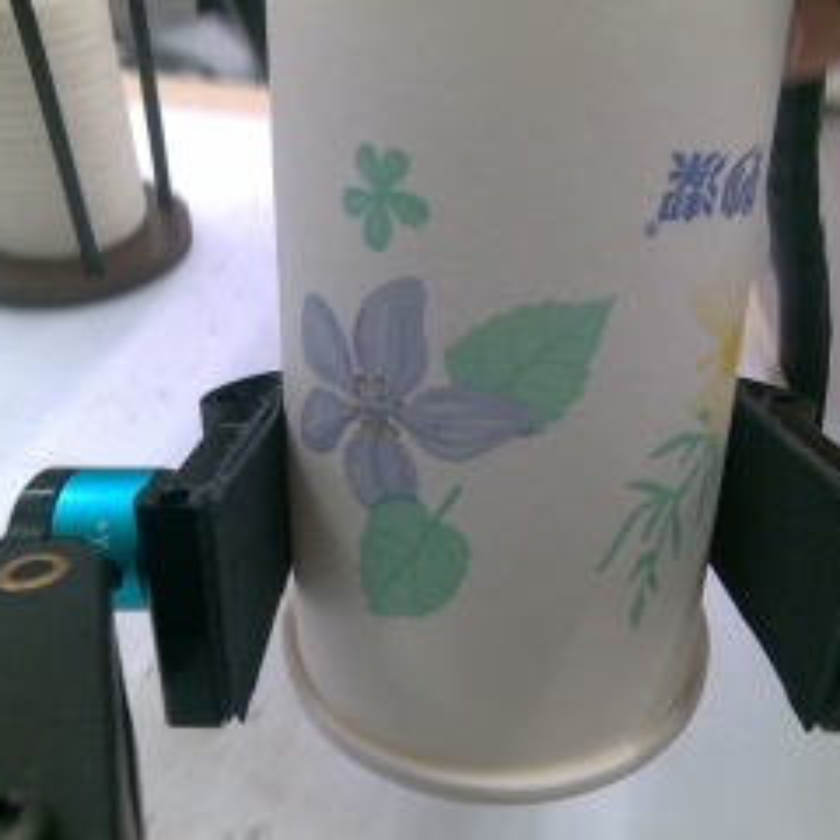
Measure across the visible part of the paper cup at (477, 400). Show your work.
Physical size ≈ 5.0 cm
Opposite edges: (288, 400), (729, 400)
Size in pixels = 729 - 288 = 441 px
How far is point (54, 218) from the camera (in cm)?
30.5
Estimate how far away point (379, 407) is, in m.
0.079
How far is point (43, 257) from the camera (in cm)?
31.4
